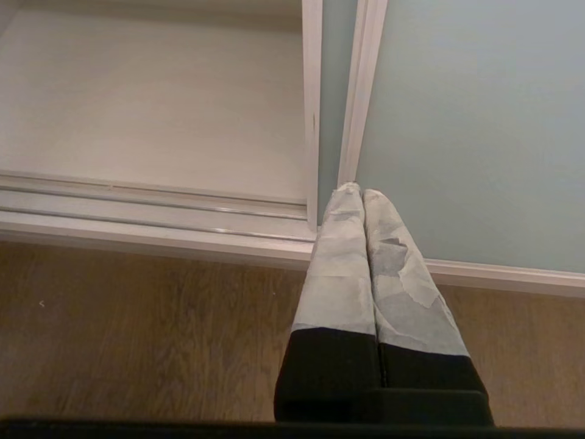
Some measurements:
> Please estimate how far pixel [164, 160] lies from the wooden floor at [113, 341].
[A] 210 millimeters
[B] 323 millimeters
[C] 136 millimeters
[D] 88 millimeters
B
> which is deeper pixel [42, 381] or pixel [103, 113]
[A] pixel [42, 381]
[B] pixel [103, 113]
B
> Tell me the distance from the camera to the wooden floor at [113, 341].
[A] 141 millimeters
[B] 675 millimeters
[C] 308 millimeters
[D] 1480 millimeters
B
